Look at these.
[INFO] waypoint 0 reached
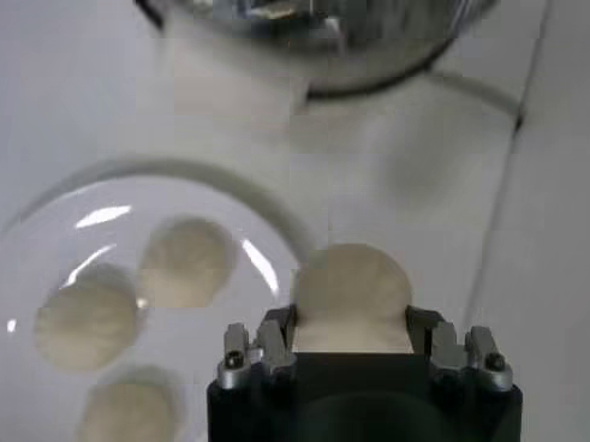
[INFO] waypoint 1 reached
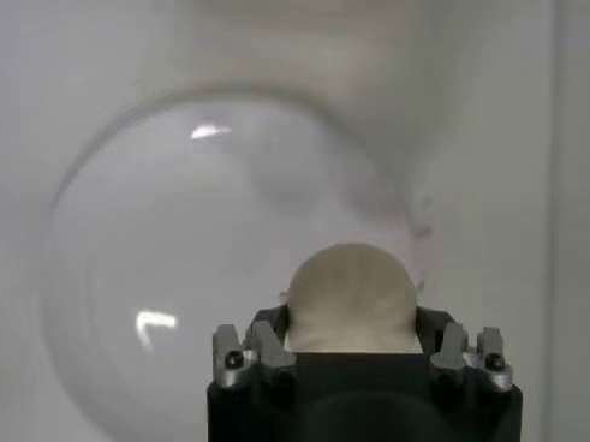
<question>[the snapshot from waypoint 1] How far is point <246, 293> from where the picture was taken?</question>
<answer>about 36.8 centimeters</answer>
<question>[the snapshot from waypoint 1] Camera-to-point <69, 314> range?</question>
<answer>about 34.5 centimeters</answer>
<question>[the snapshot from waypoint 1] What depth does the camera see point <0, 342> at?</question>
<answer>about 34.4 centimeters</answer>
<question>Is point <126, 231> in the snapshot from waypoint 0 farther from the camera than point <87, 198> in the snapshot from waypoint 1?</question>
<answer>yes</answer>
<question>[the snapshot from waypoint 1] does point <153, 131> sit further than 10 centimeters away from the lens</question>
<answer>yes</answer>
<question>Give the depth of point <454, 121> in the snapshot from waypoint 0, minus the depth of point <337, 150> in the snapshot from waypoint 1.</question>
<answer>15.4 centimeters</answer>
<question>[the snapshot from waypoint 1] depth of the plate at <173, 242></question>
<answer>about 35.9 centimeters</answer>
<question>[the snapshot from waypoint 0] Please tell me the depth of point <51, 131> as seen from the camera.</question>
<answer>about 44.5 centimeters</answer>
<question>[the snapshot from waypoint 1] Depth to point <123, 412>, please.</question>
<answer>about 35.2 centimeters</answer>
